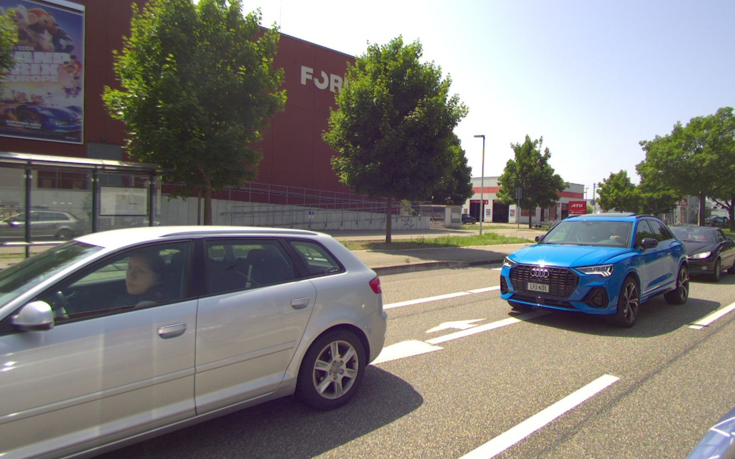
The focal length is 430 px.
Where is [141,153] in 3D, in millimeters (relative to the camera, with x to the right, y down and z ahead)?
(-6894, -2246, 13267)

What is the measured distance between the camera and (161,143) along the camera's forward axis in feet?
36.4

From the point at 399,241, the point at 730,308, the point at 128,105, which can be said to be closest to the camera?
the point at 730,308

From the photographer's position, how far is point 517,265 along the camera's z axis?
6495 millimetres

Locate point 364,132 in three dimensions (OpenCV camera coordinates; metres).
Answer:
(-0.13, -3.64, 16.62)

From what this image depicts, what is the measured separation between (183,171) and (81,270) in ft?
41.2

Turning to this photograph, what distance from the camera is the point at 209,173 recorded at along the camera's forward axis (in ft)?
45.2

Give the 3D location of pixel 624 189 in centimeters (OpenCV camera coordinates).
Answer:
(3260, -486, 5357)

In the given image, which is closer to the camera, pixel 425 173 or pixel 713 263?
pixel 713 263

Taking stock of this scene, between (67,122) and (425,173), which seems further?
(67,122)

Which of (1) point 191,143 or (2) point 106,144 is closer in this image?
(1) point 191,143

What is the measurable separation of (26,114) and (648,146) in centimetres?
4396

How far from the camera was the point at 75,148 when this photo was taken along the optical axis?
20790 mm

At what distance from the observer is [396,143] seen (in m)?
15.5

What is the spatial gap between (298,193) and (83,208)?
1209 centimetres

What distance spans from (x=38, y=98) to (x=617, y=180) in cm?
5808

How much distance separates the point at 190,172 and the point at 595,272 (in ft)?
39.5

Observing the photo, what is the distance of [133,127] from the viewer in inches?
442

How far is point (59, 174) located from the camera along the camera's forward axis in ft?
67.3

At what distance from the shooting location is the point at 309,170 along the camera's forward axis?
29.0 meters

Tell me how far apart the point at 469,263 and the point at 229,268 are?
442 inches

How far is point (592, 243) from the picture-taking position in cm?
670

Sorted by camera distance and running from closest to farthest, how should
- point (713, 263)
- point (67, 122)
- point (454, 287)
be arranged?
point (454, 287), point (713, 263), point (67, 122)
